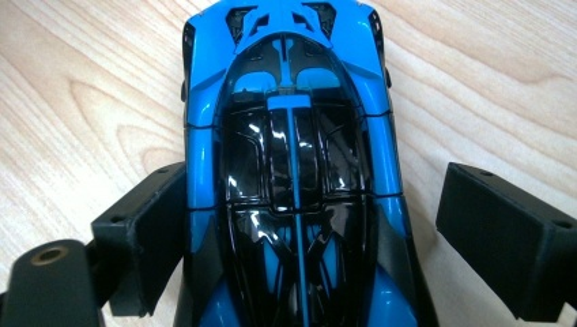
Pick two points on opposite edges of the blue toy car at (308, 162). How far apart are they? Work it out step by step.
Physical size ≈ 5.6 cm
Edge pixels: (187, 162), (398, 162)
Size in the image = 398 - 187 = 211 px
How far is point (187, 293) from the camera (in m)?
0.069
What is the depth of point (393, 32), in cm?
12.5
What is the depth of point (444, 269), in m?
0.101
